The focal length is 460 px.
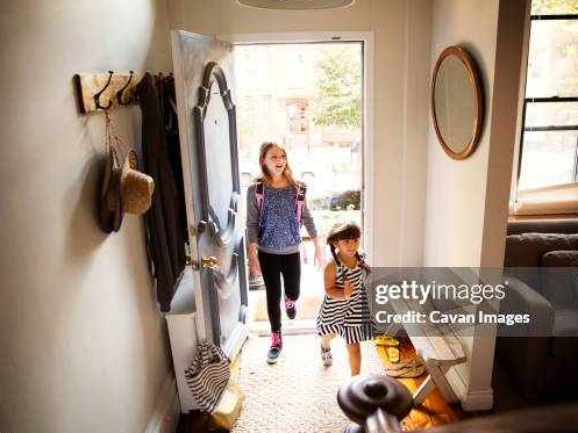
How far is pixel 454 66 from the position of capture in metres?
2.49

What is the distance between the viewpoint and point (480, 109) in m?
2.16

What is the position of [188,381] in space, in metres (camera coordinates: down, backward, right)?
(0.82, -2.28, -0.50)

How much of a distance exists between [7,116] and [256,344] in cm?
246

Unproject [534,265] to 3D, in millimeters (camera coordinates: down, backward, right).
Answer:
(300, -2780, 1508)

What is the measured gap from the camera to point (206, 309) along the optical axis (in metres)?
2.37

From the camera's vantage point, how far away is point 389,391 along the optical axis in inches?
18.1

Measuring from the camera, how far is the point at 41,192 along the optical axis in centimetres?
126

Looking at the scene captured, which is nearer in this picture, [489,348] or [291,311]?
[489,348]

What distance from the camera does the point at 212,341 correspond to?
8.13 feet

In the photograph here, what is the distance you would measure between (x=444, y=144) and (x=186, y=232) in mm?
1564

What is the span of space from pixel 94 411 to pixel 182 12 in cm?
234

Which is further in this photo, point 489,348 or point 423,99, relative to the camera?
point 423,99

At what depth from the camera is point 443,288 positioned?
2932mm

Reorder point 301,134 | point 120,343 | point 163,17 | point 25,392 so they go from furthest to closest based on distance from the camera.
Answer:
point 301,134 → point 163,17 → point 120,343 → point 25,392

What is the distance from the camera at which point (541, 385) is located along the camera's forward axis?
2502mm

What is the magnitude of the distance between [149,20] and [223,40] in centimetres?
57

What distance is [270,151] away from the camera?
266 cm

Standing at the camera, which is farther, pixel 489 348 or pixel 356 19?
pixel 356 19

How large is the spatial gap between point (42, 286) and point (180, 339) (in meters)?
1.23

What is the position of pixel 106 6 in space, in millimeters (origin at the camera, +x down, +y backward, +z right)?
(-818, -1805, -709)

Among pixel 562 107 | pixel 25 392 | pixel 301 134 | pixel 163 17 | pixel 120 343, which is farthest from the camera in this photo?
pixel 301 134

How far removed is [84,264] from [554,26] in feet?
11.4
